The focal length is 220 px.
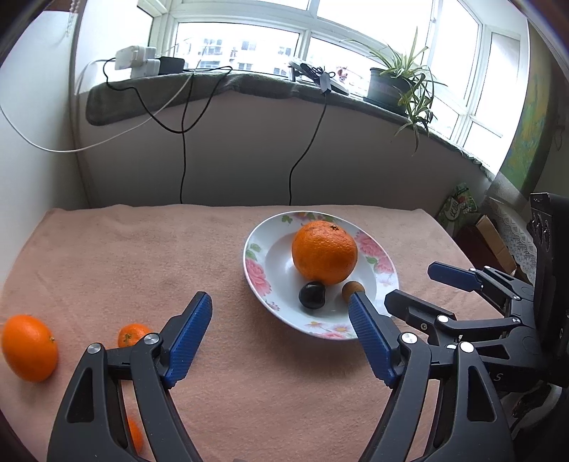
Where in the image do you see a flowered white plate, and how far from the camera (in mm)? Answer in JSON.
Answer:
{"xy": [254, 263], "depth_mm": 221}

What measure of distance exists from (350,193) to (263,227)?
0.371 m

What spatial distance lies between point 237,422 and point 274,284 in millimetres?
140

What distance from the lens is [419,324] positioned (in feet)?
0.349

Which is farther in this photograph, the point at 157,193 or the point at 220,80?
the point at 157,193

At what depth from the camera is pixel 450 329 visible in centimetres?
8.2

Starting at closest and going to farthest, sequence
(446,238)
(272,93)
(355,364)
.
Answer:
(355,364), (272,93), (446,238)

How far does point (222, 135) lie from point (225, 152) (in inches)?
1.44

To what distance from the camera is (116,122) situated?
0.293m

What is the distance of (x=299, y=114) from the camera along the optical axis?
1.267 feet

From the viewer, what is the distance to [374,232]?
13.68 inches

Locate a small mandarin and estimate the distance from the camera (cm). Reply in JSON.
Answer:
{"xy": [132, 335], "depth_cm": 13.4}

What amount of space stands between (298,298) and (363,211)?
249mm

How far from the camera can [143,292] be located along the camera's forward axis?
0.628 feet

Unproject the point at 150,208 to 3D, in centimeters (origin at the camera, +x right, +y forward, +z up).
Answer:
(-19.7, 28.8, 4.3)

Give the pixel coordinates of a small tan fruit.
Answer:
[350, 289]

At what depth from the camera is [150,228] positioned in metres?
0.257

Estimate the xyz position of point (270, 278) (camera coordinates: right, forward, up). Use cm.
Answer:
(-1.0, 22.3, -4.3)

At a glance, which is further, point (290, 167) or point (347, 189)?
point (347, 189)

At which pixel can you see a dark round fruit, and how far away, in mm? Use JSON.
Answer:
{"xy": [312, 294], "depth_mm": 207}

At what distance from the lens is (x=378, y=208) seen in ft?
1.377
